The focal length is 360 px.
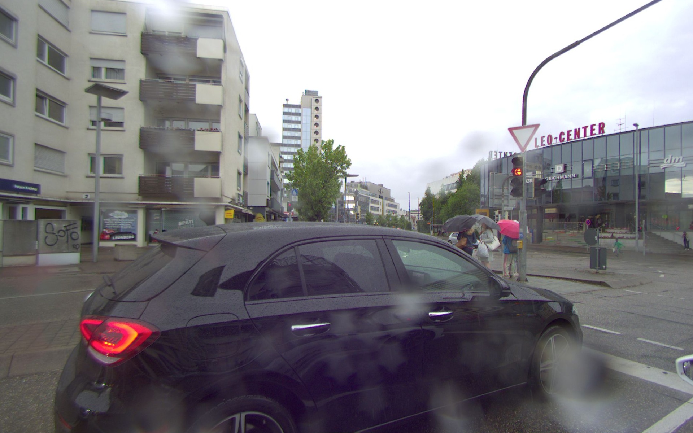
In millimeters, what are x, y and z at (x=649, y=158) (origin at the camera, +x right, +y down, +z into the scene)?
(30069, -5787, 35562)

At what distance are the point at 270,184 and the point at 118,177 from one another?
2215 centimetres

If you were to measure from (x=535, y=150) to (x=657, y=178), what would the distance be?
35.7m

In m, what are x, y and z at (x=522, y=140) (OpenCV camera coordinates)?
(4.81, -2.11, 9.87)

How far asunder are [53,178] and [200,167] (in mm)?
7797

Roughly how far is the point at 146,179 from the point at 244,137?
1121cm

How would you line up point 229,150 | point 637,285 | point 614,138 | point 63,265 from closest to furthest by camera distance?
point 637,285, point 63,265, point 229,150, point 614,138

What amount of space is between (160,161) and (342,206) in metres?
15.2

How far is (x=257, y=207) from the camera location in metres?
32.2

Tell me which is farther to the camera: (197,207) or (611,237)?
(611,237)

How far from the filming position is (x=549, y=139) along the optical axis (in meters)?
9.56

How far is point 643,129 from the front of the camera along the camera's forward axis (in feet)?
118

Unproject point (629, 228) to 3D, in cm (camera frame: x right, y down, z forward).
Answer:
(3014, 98, 3824)

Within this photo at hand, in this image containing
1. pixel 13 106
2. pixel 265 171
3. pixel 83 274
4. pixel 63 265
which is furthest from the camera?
pixel 265 171

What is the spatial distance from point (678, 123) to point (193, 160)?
142 ft

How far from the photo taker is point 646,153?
3578 cm

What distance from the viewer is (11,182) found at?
1663 cm

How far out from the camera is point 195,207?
71.9ft

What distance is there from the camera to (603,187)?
127ft

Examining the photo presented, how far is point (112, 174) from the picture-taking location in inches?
844

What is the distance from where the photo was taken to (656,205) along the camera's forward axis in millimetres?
39059

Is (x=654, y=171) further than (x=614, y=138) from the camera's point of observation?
No
